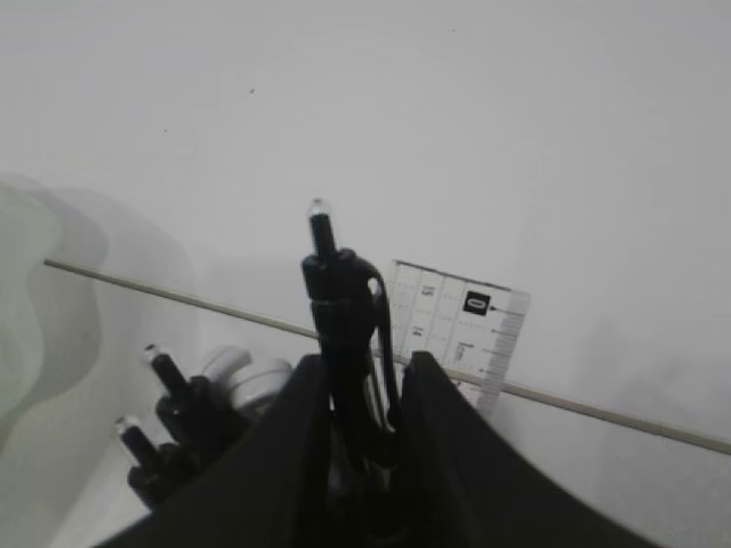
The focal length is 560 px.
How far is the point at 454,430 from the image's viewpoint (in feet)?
0.28

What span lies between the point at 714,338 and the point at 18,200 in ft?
1.04

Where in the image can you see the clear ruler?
(462, 327)

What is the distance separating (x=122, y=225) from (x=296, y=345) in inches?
4.83

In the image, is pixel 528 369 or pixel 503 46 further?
pixel 503 46

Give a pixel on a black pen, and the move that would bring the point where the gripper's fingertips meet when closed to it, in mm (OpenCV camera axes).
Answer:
(336,290), offset (-5, -18, -16)

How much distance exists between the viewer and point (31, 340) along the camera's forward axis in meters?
0.21

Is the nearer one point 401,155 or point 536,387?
point 536,387

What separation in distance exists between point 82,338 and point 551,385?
21.2 cm

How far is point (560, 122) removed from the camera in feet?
1.15

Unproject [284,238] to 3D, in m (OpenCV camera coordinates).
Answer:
(-0.044, -0.007, 0.296)

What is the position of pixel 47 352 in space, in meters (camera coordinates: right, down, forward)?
(-0.145, 0.045, 0.256)

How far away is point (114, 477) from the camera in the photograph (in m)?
0.22

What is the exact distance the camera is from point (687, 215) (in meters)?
0.30

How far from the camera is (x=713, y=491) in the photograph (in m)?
0.21

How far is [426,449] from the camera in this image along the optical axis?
9.0 centimetres

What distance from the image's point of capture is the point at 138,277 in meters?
0.28

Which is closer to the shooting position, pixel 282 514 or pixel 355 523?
pixel 282 514
